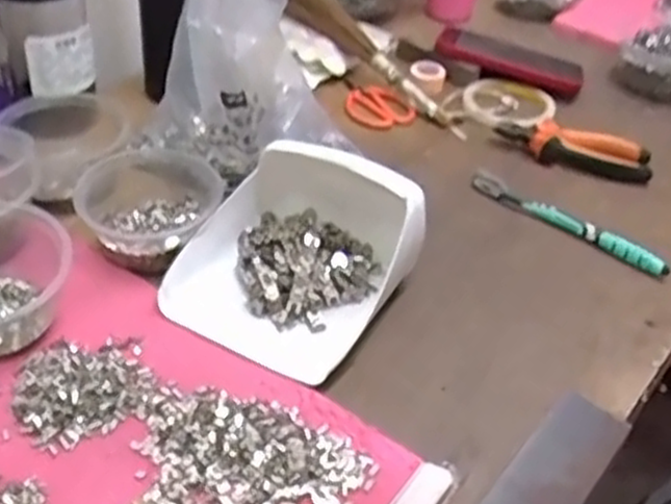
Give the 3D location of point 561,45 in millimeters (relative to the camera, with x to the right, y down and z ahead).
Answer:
(276, -253, 1015)

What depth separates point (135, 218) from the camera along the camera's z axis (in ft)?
2.207

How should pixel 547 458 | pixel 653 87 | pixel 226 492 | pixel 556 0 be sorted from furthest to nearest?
pixel 556 0 → pixel 653 87 → pixel 547 458 → pixel 226 492

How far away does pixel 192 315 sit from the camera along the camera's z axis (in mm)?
589

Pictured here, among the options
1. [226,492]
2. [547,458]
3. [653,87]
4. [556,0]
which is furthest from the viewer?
[556,0]

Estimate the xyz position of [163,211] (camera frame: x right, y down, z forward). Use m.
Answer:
(-0.143, -0.033, 0.674)

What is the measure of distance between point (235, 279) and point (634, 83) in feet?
1.857

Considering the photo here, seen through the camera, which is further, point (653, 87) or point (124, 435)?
point (653, 87)

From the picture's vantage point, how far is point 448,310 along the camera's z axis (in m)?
0.636

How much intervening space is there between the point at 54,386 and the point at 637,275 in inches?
18.44

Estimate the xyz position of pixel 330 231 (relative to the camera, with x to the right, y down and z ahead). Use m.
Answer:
(-0.004, -0.016, 0.649)

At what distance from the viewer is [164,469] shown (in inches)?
19.26

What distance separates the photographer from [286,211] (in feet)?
2.248

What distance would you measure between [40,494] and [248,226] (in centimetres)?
27.4

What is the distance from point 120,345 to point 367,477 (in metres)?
0.196

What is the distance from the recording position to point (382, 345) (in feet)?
1.939

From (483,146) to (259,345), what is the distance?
0.378 meters

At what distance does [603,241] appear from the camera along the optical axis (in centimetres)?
71.7

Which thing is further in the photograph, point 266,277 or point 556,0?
point 556,0

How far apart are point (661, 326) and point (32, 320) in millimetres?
473

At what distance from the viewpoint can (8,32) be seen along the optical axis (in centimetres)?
71.2

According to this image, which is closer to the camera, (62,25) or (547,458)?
(547,458)

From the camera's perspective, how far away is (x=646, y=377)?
0.603m
